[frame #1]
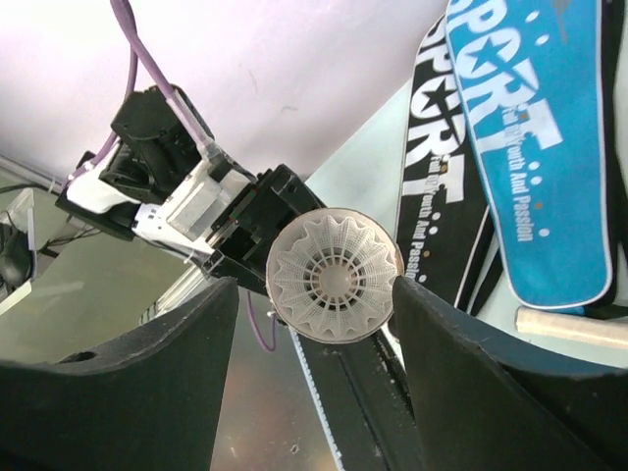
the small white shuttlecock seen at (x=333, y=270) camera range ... 0.19m
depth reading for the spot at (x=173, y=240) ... 0.60m
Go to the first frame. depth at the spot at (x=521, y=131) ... 0.53m
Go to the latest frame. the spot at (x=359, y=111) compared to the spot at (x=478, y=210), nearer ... the spot at (x=478, y=210)
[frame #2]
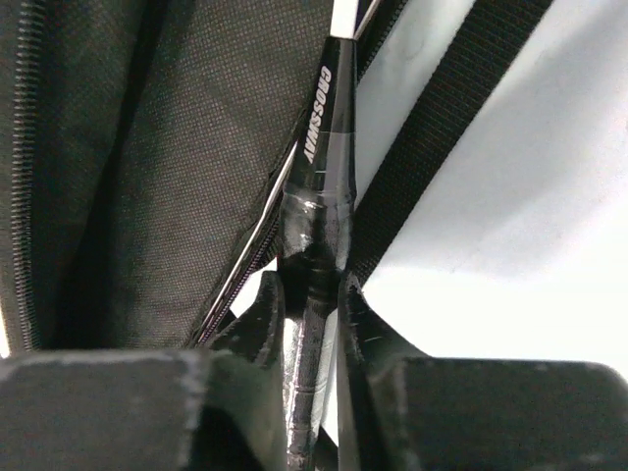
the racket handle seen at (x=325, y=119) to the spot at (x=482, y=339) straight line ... 0.10m
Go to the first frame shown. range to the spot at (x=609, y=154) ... 0.45m
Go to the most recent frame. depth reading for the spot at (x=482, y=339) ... 0.14m
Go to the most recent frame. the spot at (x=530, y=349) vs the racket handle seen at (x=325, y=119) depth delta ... 0.03m
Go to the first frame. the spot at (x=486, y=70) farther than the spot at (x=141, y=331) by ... 0.53m
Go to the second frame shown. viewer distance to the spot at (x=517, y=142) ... 0.12m
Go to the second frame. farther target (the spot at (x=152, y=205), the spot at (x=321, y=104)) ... the spot at (x=152, y=205)
